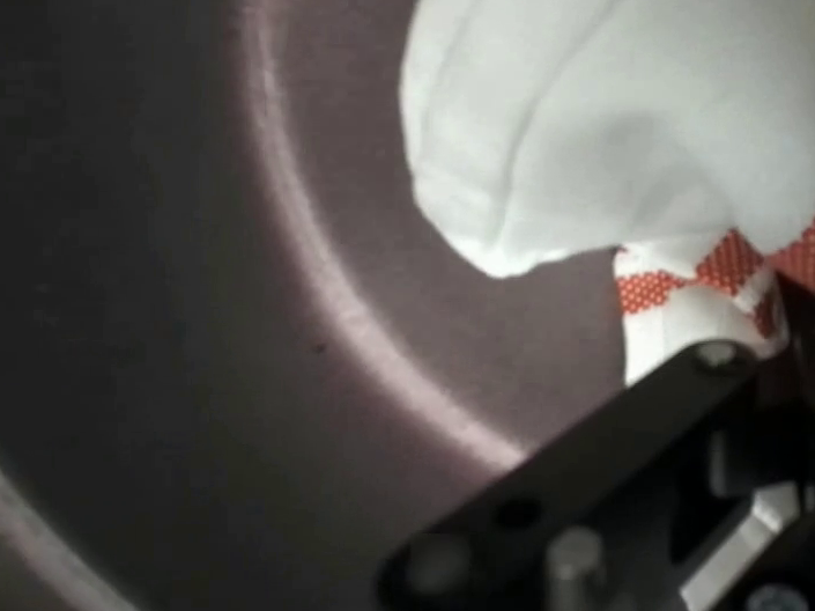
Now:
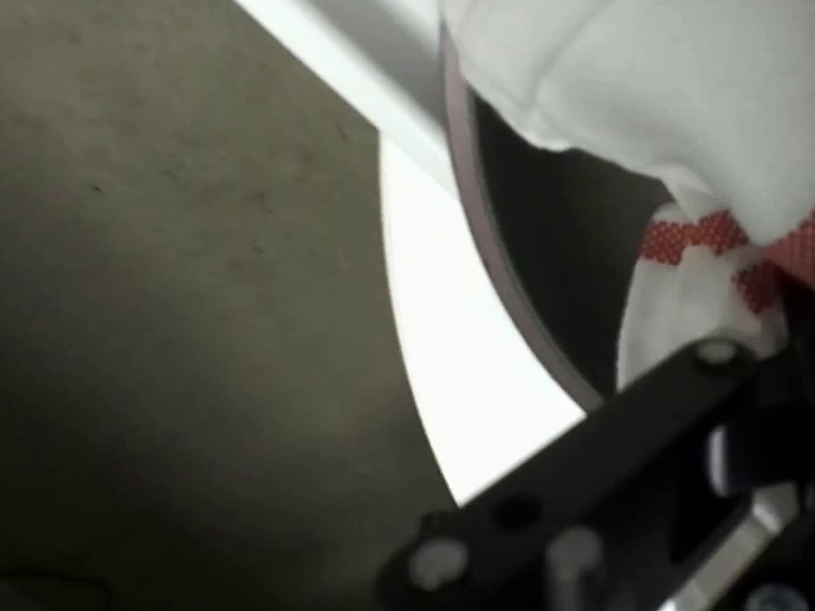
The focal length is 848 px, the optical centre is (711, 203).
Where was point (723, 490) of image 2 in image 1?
on the gripper
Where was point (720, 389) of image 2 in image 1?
on the gripper
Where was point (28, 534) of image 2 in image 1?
out of view
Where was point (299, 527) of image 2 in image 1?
out of view
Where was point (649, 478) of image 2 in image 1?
on the gripper
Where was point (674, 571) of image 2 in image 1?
on the gripper
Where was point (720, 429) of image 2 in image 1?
on the gripper
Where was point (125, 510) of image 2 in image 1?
out of view
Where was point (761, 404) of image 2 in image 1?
on the gripper
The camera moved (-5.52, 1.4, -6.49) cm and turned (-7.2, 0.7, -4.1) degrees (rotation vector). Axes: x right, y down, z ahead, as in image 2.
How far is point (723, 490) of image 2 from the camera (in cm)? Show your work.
In image 1: it moves with the camera, so can't triangulate
Estimated depth ~ 11.8 cm
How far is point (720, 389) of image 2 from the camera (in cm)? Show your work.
In image 1: it moves with the camera, so can't triangulate
Estimated depth ~ 11.3 cm
